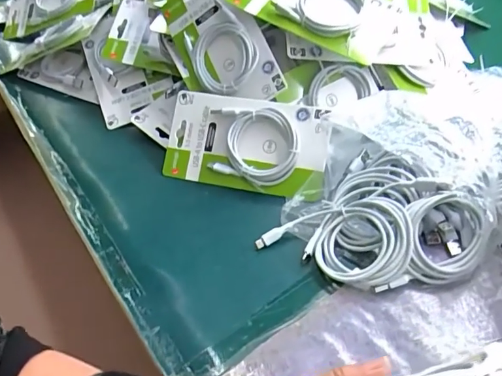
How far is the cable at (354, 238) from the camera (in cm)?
41.3
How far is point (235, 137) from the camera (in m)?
0.49
